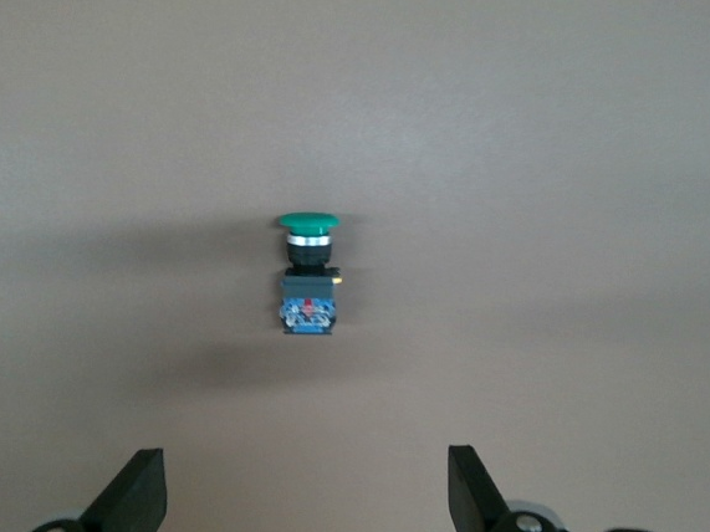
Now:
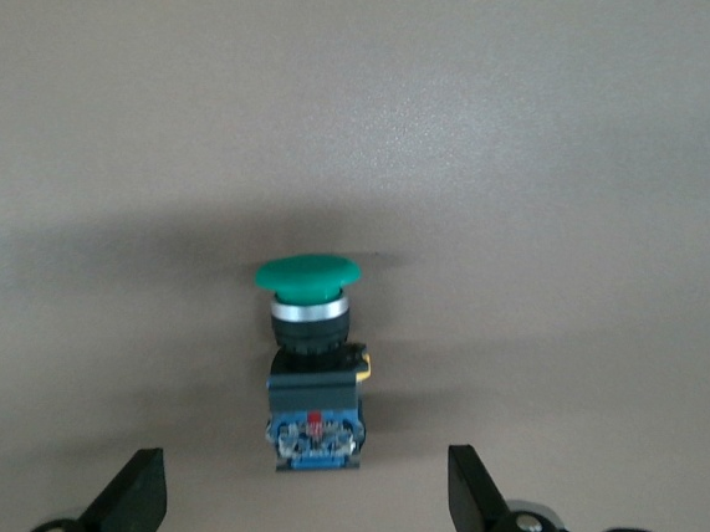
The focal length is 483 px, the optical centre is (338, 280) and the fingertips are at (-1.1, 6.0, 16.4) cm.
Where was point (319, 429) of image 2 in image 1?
[310, 309]
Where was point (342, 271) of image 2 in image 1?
[331, 220]
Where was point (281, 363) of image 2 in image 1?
[291, 270]
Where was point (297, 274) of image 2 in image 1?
[305, 218]
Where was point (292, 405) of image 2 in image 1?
[296, 294]
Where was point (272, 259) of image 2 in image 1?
[289, 211]
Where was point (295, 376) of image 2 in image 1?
[298, 277]
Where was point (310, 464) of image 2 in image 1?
[303, 330]
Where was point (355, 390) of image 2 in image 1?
[331, 288]
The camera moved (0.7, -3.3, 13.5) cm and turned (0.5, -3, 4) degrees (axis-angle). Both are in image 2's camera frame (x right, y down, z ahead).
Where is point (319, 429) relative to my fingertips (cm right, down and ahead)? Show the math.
Same point in image 1: (310, 309)
Lens distortion: small
With the camera's turn undone = (310, 309) rotated by (-0.5, 3, -4) degrees = (338, 314)
Parallax in y = 314 - 429 = -115 px
Pixels from centre = 314 - 280 = 34 px
Depth = (focal length × move down - pixels from centre × move ahead) / parallax = (483 × (-3.3) - 34 × 13.5) / (-115) = (-1593.9 - 459) / (-115) = -2052.9 / (-115) = 17.9 cm
Right of the camera = (x - centre x) × depth / focal length = (319 - 338) × 17.9 / 483 = -0.7 cm
Down from the camera = (y - centre y) × depth / focal length = (429 - 280) × 17.9 / 483 = 5.5 cm
From the fingertips = (right, down, depth) - fingertips = (-0.7, 5.5, 17.9) - (-1.1, 6.0, 16.4) = (0.4, -0.5, 1.5) cm
Between the fingers? maybe
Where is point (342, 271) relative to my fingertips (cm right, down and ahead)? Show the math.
Same point in image 1: (331, 220)
Lens distortion: small
With the camera's turn undone = (331, 220) rotated by (-0.5, 3, -4) degrees = (352, 224)
Parallax in y = 224 - 271 = -47 px
Pixels from centre = 224 - 280 = -56 px
Depth = (focal length × move down - pixels from centre × move ahead) / parallax = (483 × (-3.3) - (-56) × 13.5) / (-47) = (-1593.9 - (-756)) / (-47) = -837.9 / (-47) = 17.8 cm
Right of the camera = (x - centre x) × depth / focal length = (342 - 338) × 17.8 / 483 = 0.1 cm
Down from the camera = (y - centre y) × depth / focal length = (271 - 280) × 17.8 / 483 = -0.3 cm
From the fingertips = (right, down, depth) - fingertips = (0.1, -0.3, 17.8) - (-1.1, 6.0, 16.4) = (1.2, -6.3, 1.4) cm
Between the fingers? no
